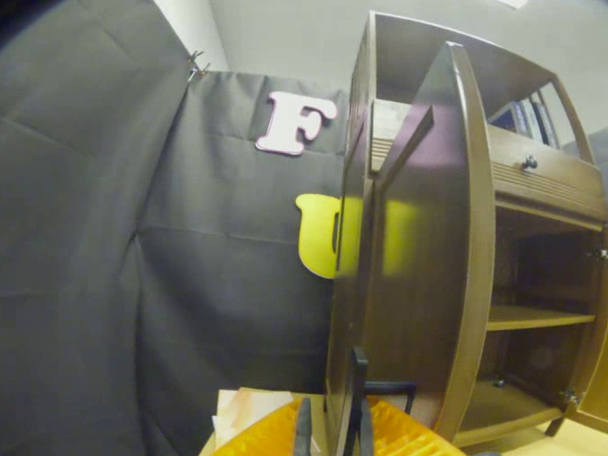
The range from the camera to point (x=523, y=88) is 25 inches.
The range from the camera to point (x=190, y=85) is 40 inches.
The range from the camera to point (x=299, y=391) is 31 inches.
The range from the camera to point (x=253, y=242) is 35 inches.
